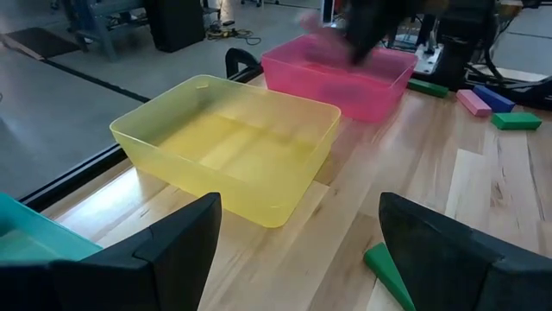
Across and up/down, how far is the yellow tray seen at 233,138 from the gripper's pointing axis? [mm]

81 to the left and 66 down

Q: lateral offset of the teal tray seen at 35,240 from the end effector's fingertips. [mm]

269 to the left

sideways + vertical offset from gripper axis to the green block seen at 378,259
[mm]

85 to the right and 127 down

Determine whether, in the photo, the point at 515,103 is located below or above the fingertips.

above

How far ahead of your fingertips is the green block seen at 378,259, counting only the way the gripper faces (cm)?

12.1

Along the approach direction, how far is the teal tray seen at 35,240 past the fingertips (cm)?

15.0

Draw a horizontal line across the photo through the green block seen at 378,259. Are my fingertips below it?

no

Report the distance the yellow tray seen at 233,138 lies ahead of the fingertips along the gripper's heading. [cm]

32.7

